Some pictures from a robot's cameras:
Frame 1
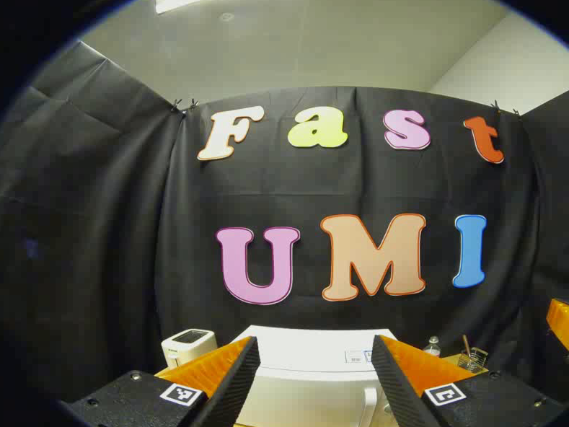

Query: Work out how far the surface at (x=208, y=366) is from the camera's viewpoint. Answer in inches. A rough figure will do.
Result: I'd estimate 4in.
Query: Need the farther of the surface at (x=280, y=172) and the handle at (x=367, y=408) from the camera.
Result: The surface at (x=280, y=172) sits farther back.
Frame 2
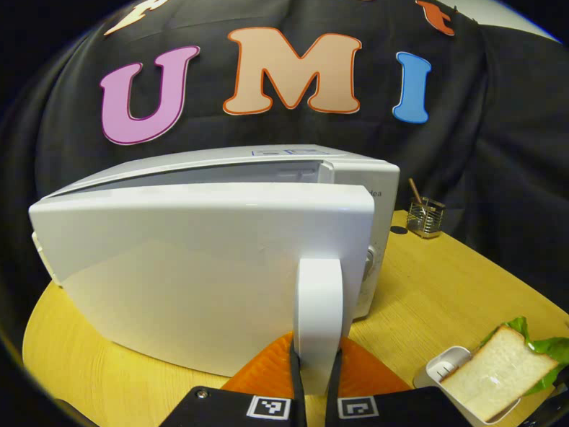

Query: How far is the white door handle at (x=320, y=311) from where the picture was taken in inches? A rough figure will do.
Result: The camera is 4in from the white door handle at (x=320, y=311).
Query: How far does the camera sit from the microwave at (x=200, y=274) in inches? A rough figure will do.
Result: Depth: 5in.
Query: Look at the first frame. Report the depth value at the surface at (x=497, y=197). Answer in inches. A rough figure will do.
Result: 24in or so.
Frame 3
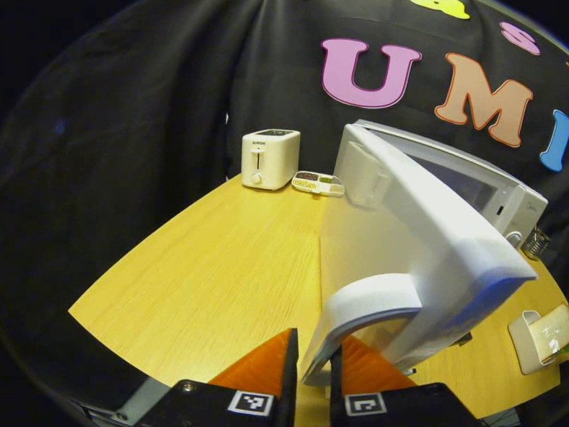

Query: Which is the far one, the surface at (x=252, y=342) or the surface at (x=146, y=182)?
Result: The more distant is the surface at (x=146, y=182).
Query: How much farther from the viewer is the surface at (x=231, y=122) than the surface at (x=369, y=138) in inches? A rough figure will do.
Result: I'd say 21in.
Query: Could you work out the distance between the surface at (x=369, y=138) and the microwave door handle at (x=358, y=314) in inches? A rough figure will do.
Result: approx 8in
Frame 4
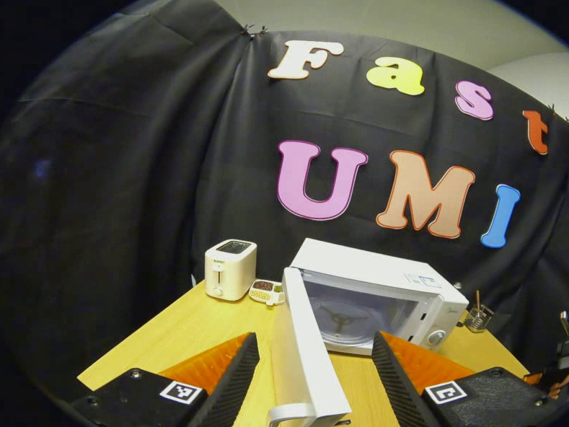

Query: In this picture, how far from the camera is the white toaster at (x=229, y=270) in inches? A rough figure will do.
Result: Its depth is about 23in.
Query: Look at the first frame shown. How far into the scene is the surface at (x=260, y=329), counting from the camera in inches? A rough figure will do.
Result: It's 21in away.
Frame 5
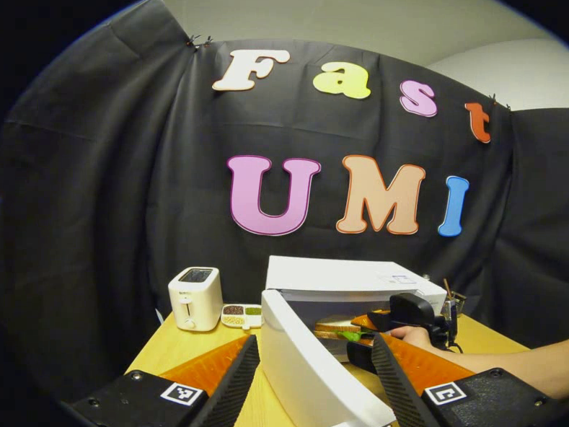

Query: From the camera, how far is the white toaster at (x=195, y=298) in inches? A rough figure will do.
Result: 20in or so.
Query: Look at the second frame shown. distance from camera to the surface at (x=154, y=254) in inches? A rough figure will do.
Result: About 5in from the camera.
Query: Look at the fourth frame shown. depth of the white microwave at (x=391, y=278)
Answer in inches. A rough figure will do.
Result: That's 17in.
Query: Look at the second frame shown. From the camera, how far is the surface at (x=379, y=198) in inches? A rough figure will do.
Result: The depth is 8in.
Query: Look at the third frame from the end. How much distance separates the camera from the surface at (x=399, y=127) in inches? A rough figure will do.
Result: Its depth is about 23in.
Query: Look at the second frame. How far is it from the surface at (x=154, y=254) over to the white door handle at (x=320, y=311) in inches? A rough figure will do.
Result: 4in or so.
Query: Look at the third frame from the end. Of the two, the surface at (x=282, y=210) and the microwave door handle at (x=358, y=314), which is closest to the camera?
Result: The closer one is the microwave door handle at (x=358, y=314).
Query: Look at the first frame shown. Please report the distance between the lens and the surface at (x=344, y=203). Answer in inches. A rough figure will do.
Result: It's roughly 29in from the lens.
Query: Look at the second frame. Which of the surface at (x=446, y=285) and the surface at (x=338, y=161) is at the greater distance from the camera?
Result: The surface at (x=446, y=285).
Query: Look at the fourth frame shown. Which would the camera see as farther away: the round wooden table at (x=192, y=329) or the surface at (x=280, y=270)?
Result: The surface at (x=280, y=270), it's more distant.
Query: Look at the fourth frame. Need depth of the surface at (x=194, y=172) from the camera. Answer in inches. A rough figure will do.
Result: Roughly 32in from the viewpoint.
